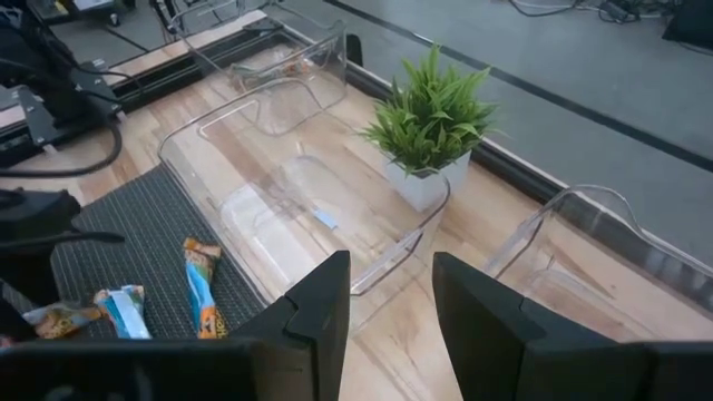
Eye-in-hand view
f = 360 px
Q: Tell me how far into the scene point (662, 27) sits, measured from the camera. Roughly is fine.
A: about 87 inches
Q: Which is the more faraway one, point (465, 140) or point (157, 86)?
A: point (157, 86)
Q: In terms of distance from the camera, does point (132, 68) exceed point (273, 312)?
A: yes
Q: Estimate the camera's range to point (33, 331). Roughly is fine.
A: about 13 inches
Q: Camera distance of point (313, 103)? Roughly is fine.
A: about 22 inches
